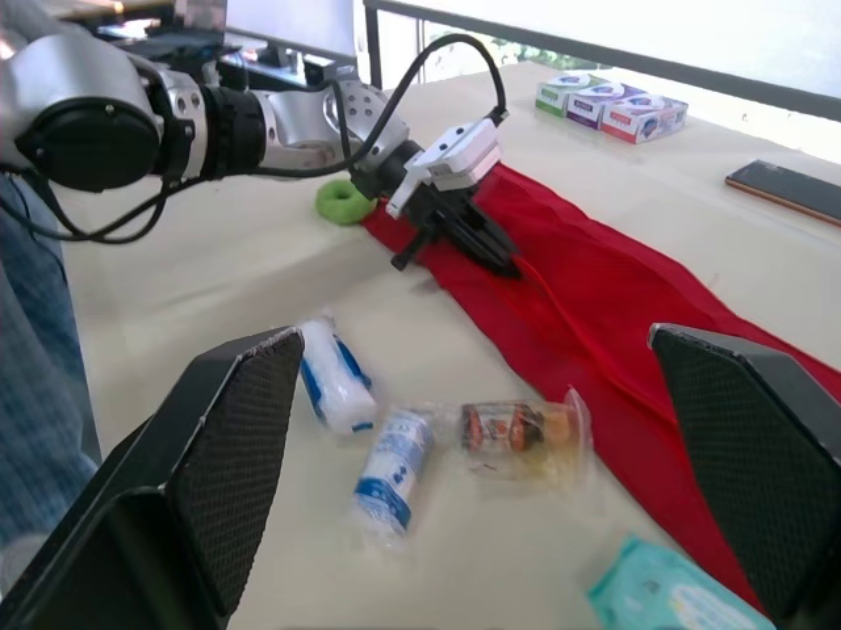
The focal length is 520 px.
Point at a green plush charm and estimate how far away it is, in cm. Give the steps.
Location: (339, 202)
Endpoints: (322, 188), (363, 219)
Apparent size = √((363 − 322)² + (219 − 188)²) = 51 px
Physical size ≈ 5.2 cm
Distance from the camera = focal length × physical size ÷ apparent size = 520 × 5.2 ÷ 51 = 53.0 cm
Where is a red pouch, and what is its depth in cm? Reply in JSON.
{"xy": [570, 324], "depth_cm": 36.3}
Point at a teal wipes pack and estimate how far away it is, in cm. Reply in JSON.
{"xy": [652, 589], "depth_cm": 22.0}
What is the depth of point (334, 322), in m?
0.370
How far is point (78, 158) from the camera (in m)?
0.289
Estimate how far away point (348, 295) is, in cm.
41.4
